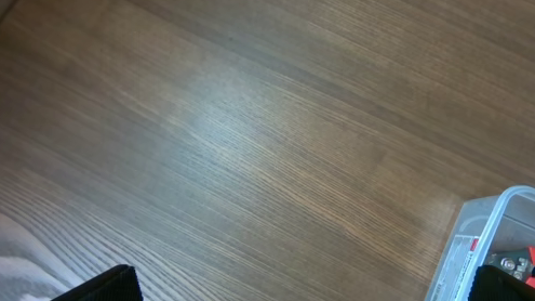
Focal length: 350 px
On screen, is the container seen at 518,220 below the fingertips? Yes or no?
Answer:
No
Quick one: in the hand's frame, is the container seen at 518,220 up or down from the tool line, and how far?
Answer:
Down: 15.3 cm
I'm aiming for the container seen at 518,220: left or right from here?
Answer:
Right
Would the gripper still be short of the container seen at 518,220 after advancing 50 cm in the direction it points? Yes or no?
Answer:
No
